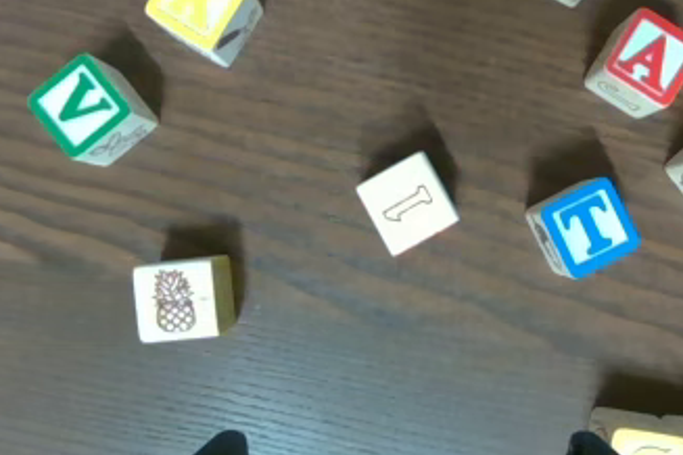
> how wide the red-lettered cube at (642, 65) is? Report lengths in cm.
3.2
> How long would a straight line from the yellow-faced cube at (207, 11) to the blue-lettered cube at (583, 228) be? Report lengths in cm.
16.5
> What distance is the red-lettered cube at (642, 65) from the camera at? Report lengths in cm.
25.9
